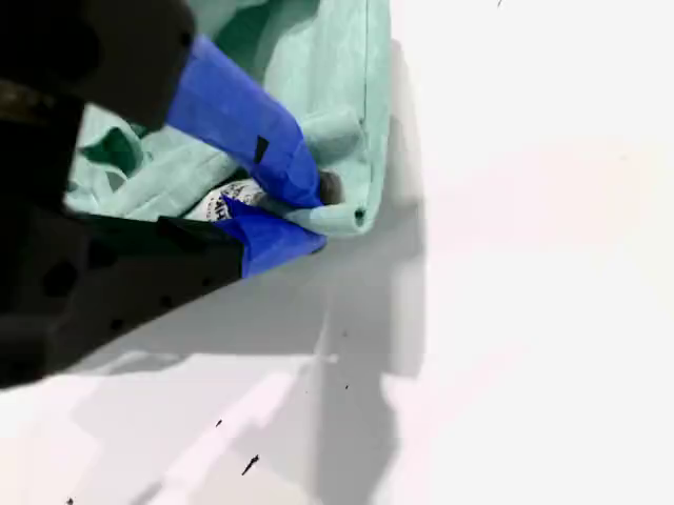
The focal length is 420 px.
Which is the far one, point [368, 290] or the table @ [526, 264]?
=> point [368, 290]
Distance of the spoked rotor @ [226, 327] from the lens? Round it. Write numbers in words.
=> not in the image
